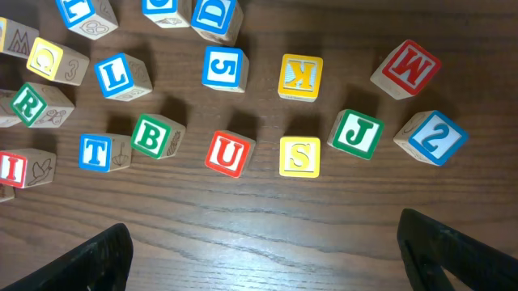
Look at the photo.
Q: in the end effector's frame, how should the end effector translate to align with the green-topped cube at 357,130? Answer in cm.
right by 7.3, up by 0.1
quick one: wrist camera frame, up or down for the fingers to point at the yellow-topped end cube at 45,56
up
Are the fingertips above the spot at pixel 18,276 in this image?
yes
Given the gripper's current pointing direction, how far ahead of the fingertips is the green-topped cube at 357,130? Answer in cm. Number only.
10.7
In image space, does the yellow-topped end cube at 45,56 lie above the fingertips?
yes
